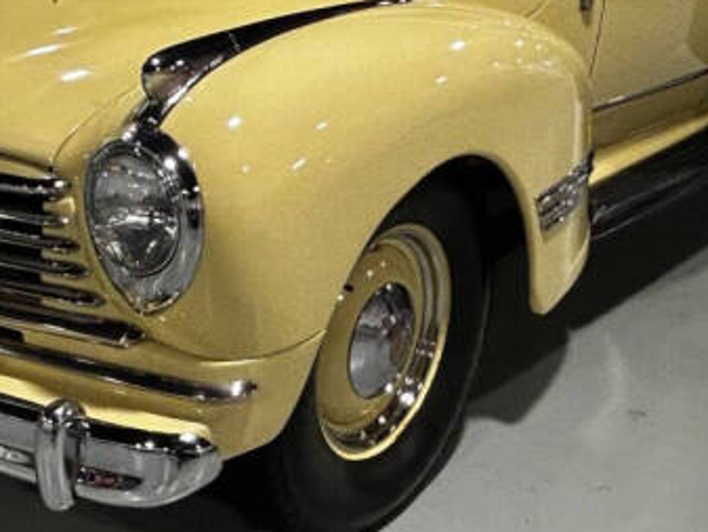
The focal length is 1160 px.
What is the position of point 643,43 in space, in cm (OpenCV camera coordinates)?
(86, -66, 338)

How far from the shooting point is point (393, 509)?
2413mm

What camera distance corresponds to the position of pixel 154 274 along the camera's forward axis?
1749mm

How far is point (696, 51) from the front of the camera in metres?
3.73

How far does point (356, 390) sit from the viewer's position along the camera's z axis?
2312 millimetres

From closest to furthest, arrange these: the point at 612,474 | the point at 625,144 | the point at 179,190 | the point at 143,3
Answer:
the point at 179,190 < the point at 143,3 < the point at 612,474 < the point at 625,144

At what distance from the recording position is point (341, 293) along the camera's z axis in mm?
1935

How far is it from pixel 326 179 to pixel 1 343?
60 centimetres

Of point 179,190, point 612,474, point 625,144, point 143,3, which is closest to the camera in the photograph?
point 179,190

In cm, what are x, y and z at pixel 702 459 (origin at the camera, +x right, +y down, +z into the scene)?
(78, 43, 267)

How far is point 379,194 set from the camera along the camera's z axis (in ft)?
6.37

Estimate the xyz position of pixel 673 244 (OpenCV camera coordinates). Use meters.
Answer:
(1.09, -0.08, 4.00)

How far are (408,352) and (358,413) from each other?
0.17 metres

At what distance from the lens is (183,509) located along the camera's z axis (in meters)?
2.46

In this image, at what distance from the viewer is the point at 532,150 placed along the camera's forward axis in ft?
7.68

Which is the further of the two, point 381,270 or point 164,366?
point 381,270

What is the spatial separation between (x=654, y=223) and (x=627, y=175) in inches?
39.7

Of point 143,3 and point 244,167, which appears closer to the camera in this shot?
point 244,167

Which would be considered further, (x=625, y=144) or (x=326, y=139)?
(x=625, y=144)

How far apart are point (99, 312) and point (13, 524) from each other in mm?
767

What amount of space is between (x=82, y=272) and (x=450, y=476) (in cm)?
107

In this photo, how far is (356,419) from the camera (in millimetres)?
2356

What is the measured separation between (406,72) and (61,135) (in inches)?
23.8
